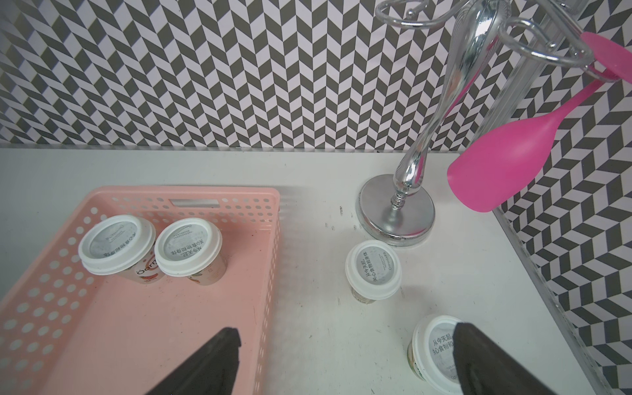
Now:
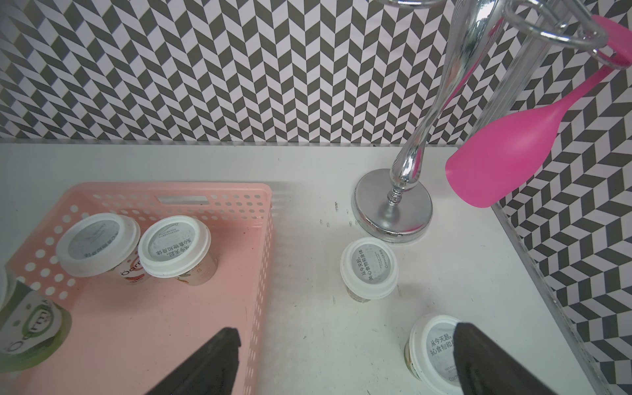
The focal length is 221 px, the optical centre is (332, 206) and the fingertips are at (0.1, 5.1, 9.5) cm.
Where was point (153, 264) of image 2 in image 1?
[168, 264]
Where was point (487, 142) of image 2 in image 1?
[487, 149]
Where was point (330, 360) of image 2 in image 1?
[335, 359]
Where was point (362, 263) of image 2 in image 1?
[367, 265]
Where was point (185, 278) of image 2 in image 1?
[197, 278]
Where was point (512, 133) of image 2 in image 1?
[511, 140]
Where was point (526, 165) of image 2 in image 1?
[525, 171]
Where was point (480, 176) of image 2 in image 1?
[481, 181]
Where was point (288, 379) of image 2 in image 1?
[295, 376]
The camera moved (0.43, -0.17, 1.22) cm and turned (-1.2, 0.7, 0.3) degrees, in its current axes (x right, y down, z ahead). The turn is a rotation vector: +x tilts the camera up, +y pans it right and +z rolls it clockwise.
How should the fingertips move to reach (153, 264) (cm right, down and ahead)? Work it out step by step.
Match in image 1: (168, 264)
Lens distortion: small
Corrected for the turn = (168, 264) rotated by (1.2, -0.7, -0.3) degrees = (165, 260)
Parallax in x = 165 - 153 = 12 px
Pixels from centre = 165 - 332 = -167 px
Depth = (focal length * move right - pixels from centre * move ahead) / parallax = (221 * 0.43 - (-167) * 1.22) / 12 = (95.03 - (-203.74)) / 12 = 298.77 / 12 = 24.9 cm
Right of the camera ~ -20.4 cm
Down from the camera ~ 6.1 cm
Offset = (right, down, depth) - fingertips = (-20.4, 6.1, 24.9) - (0.1, 5.1, 9.5) = (-20.5, 1.0, 15.4) cm
Is that point where the fingertips would close? no
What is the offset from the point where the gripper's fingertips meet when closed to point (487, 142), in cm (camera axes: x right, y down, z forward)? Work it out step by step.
Match in image 1: (487, 149)
Lens distortion: small
Corrected for the turn = (487, 149) rotated by (1.2, -0.7, -0.3) degrees = (484, 144)
Parallax in x = 484 - 487 = -3 px, too small to triangulate
Depth by eye ~ 25.1 cm
Right of the camera ~ 17.6 cm
Down from the camera ~ -6.9 cm
Offset = (right, down, depth) - fingertips = (17.6, -6.9, 25.1) - (0.1, 5.1, 9.5) = (17.5, -12.0, 15.6) cm
Is that point where the fingertips would close? no
